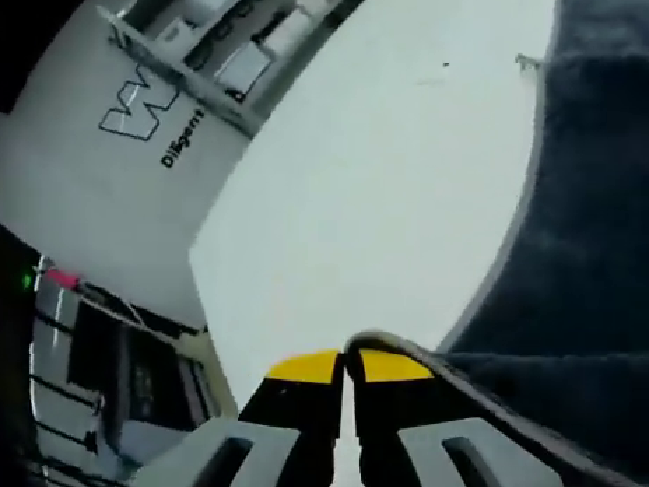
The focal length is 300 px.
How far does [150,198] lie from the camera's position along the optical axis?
202.8cm

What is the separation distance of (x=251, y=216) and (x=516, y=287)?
1.475 ft

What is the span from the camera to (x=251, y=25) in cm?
200.1

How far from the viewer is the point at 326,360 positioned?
0.102m

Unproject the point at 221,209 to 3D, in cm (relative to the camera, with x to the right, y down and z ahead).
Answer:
(-25.4, -8.1, 69.9)

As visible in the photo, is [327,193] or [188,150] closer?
[327,193]

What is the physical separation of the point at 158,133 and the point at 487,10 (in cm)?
232.9

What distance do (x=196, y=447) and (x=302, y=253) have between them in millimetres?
285

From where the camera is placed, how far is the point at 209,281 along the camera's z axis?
1.804ft

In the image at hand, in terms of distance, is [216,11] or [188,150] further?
[188,150]

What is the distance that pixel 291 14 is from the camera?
1829 millimetres

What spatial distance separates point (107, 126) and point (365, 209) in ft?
7.852

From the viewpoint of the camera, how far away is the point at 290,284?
332mm

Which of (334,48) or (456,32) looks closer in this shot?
(456,32)

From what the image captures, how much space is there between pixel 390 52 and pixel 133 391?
6.717 feet

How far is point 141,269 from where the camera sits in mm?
2051

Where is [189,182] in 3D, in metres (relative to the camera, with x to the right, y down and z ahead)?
(-1.087, -0.465, 2.170)

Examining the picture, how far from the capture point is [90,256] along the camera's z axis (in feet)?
5.836

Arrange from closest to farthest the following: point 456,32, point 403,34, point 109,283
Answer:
point 456,32 < point 403,34 < point 109,283

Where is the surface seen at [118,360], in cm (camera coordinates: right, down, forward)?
(-138.6, 80.8, 152.4)

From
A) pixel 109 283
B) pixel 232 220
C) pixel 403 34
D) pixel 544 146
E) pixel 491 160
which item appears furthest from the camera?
pixel 109 283

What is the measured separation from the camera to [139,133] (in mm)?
1864

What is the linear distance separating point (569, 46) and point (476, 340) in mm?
270
